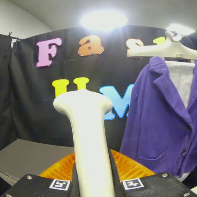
closer to camera (the white shirt near x=182, y=79 vs the orange ribbed tray near x=129, y=168): the orange ribbed tray
the purple jacket near x=167, y=125 depth from viewpoint: 13.4 inches
deeper object, point x=191, y=98 vs the steamer near x=89, y=136: point x=191, y=98
farther from viewpoint the grey desk near x=24, y=156 vs point x=23, y=43: point x=23, y=43
